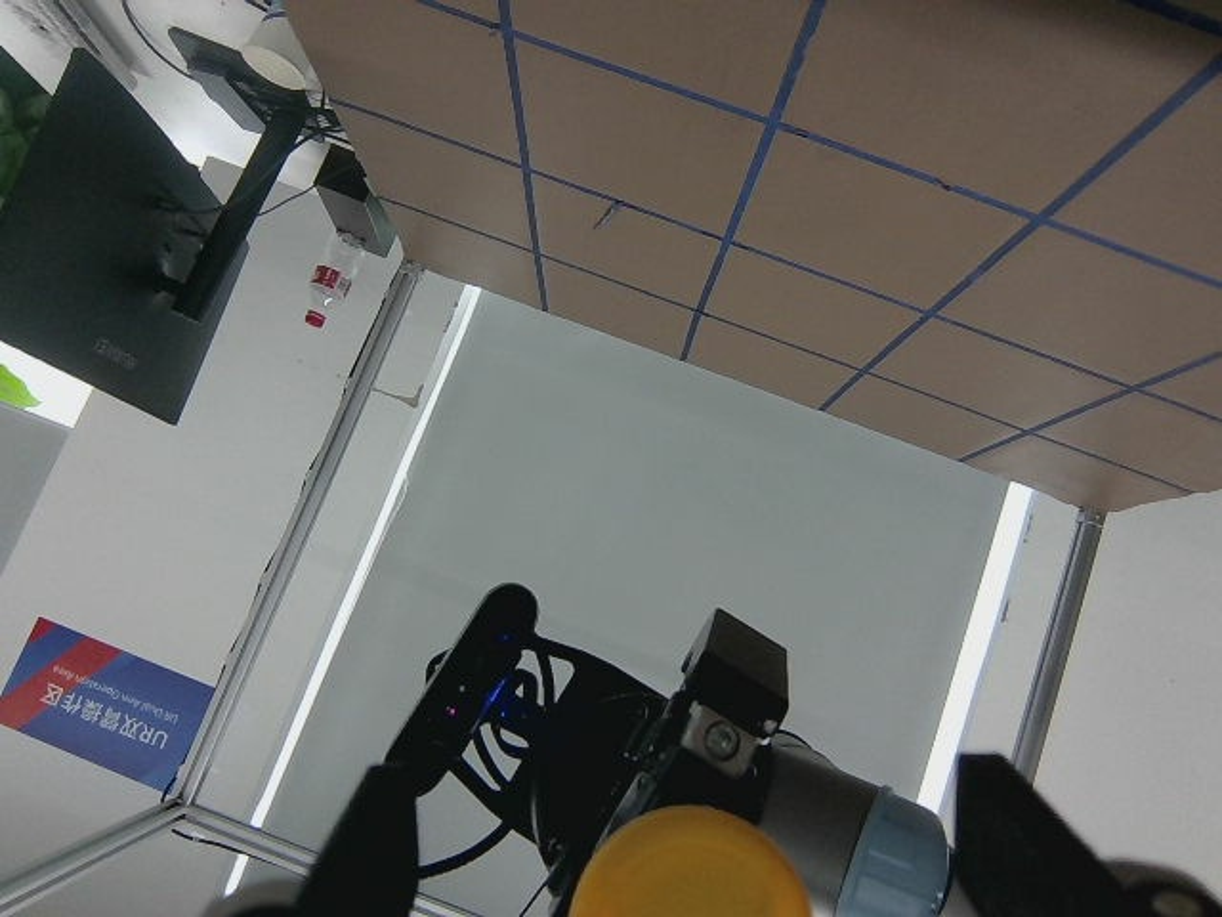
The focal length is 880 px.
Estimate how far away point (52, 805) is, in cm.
234.0
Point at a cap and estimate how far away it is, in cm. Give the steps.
Location: (690, 864)
Edges: (590, 861), (787, 861)
Apparent size = 787 − 590 = 197 px
Actual size ≈ 3.5 cm
Distance = focal length × actual size ÷ apparent size = 880 × 3.5 ÷ 197 = 15.6 cm
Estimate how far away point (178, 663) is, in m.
2.393
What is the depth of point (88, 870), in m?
1.006
